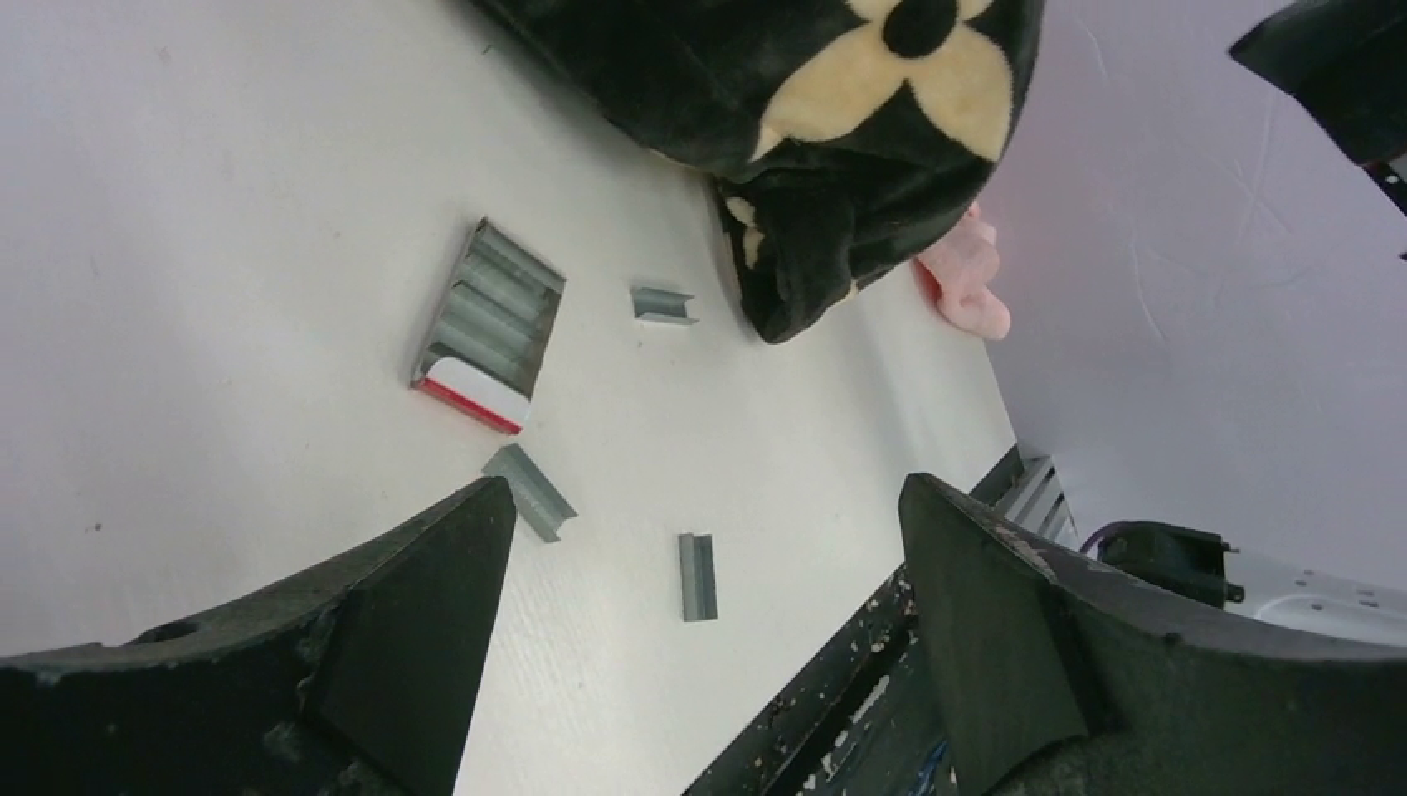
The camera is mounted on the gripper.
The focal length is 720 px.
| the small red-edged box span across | 4 centimeters |
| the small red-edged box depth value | 25 centimeters |
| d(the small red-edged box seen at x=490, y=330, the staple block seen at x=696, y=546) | 13 centimeters |
